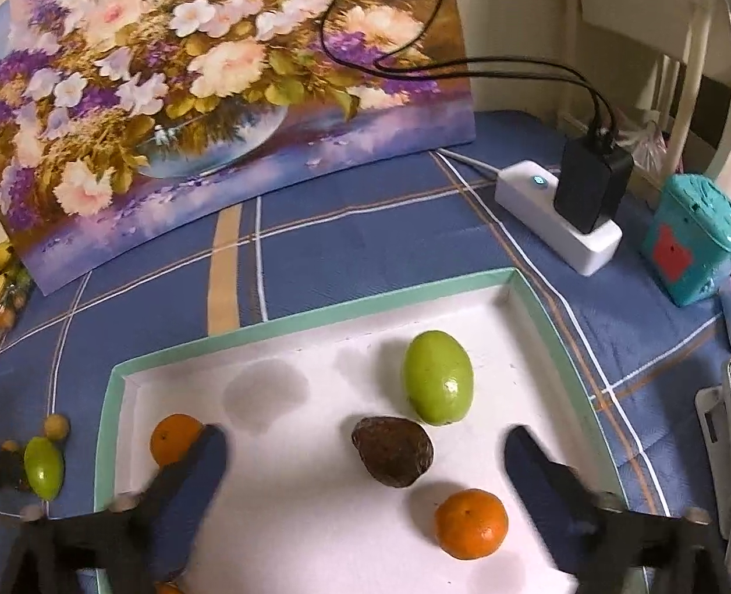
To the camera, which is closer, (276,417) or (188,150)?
(276,417)

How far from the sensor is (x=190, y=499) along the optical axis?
0.069 metres

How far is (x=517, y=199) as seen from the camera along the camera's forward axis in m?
0.274

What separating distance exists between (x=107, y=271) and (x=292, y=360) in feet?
0.919

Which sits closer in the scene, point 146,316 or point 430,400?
point 430,400

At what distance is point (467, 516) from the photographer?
12.9cm

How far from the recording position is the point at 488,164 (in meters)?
0.342

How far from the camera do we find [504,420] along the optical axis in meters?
0.180

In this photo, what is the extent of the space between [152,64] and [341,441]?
365 millimetres

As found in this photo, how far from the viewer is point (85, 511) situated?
0.166 metres

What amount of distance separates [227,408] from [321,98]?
0.946 ft

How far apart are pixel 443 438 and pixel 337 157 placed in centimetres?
28.8

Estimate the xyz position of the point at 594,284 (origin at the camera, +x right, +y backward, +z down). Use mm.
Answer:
(173, -230, -13)

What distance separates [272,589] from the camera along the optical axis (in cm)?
13.6

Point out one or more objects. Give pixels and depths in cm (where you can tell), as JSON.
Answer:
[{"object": "brown fruit", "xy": [393, 452], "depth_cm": 15.2}, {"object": "flower painting", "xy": [213, 104], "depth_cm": 28.6}, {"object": "black charger", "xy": [593, 184], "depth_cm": 19.6}, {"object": "teal box", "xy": [697, 244]}, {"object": "green fruit", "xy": [436, 378], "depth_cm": 16.8}, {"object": "white tray", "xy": [305, 311]}]

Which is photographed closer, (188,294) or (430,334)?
(430,334)

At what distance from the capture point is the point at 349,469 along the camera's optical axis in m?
0.176

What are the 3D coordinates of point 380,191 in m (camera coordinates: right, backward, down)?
(0.014, -0.328, -0.100)
